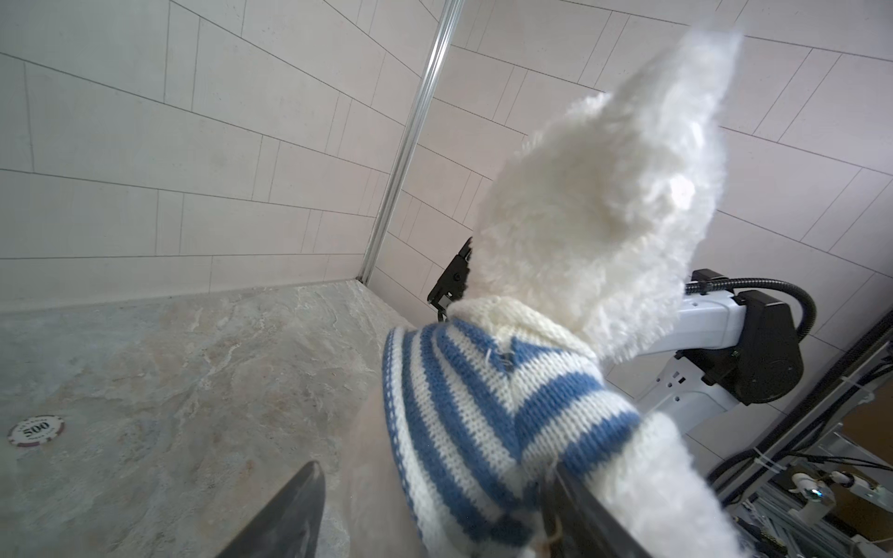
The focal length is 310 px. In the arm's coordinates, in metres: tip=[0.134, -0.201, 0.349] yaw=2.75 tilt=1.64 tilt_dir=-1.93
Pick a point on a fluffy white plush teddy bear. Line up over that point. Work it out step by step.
Fluffy white plush teddy bear: pixel (494, 400)
Where the gripper would land: (422, 489)
Gap right in the picture ≈ 0.013 m
Gap up in the picture ≈ 0.013 m
Picture right, in the arm's axes = (cos(yaw), sin(yaw)) = (cos(2.75), sin(2.75)) = (-0.924, 0.382)
Picture up, in the arm's axes = (-sin(yaw), cos(yaw)) = (-0.382, -0.924)
Move = gap right × picture right + gap up × picture up = 0.013 × (-0.924, 0.382) + 0.013 × (-0.382, -0.924) = (-0.017, -0.007) m
Goal = tip + move = (0.134, -0.201) + (-0.017, -0.007) = (0.117, -0.208) m
Length of the move = √((-0.017)² + (-0.007)²) = 0.018 m
Lined up before the move (within 0.02 m)? 0.018 < 0.02, so yes
